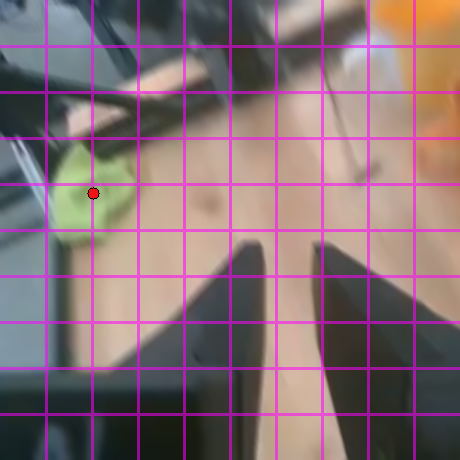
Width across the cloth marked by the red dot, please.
11.1 centimetres
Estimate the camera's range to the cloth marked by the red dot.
73.1 centimetres
